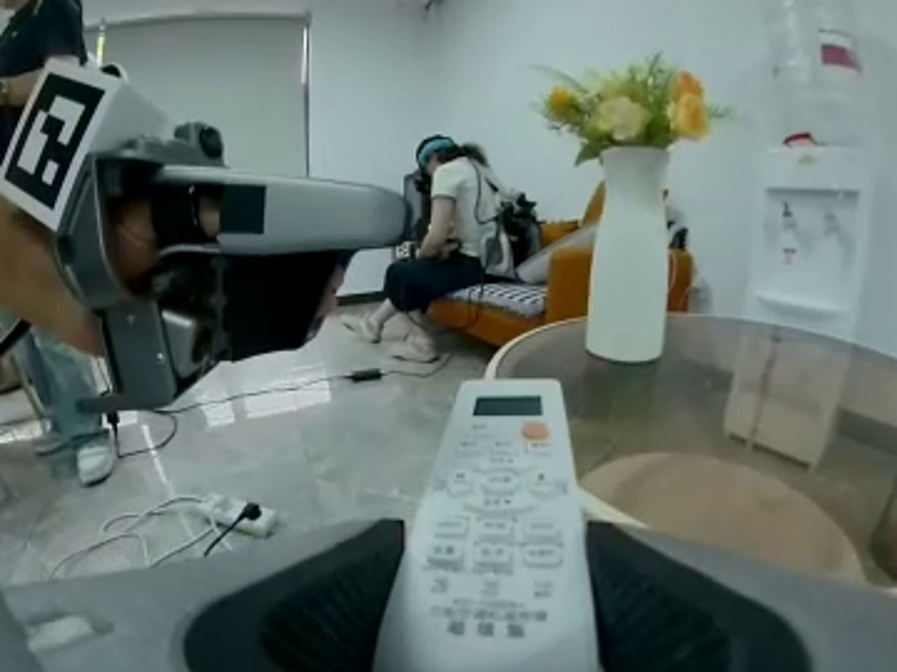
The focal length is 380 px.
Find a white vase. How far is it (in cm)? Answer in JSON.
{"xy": [629, 287], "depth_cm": 40.4}
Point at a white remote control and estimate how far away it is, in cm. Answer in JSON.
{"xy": [484, 635], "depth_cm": 7.4}
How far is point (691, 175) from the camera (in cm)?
134.9
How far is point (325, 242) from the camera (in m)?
0.141
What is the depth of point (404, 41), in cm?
282.7
